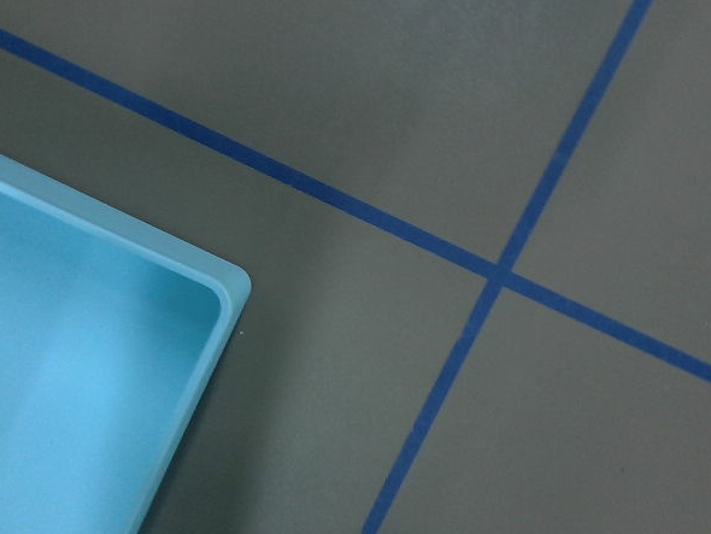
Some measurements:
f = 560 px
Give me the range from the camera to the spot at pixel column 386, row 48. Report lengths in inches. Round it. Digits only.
12
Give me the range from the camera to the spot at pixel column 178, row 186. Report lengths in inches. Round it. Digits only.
13
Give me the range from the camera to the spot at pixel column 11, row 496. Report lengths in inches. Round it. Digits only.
13
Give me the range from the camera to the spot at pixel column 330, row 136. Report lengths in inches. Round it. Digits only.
13
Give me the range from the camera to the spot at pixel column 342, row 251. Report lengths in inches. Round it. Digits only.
13
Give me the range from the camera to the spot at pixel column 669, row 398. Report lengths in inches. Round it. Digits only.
13
